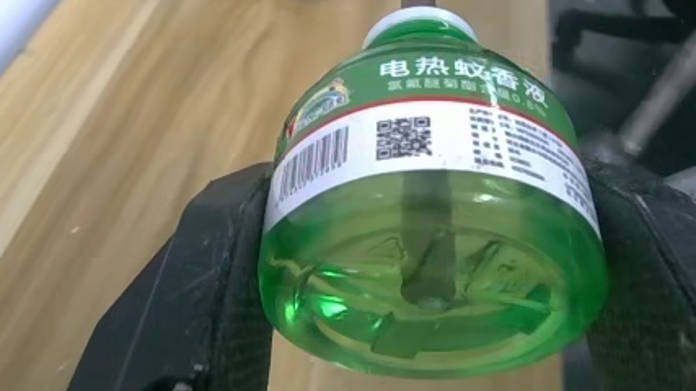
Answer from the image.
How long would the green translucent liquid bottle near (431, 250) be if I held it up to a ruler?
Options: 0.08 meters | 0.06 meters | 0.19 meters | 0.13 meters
0.06 meters
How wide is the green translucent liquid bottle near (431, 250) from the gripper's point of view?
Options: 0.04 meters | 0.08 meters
0.04 meters
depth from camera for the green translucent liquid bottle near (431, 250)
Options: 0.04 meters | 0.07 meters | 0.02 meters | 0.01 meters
0.07 meters
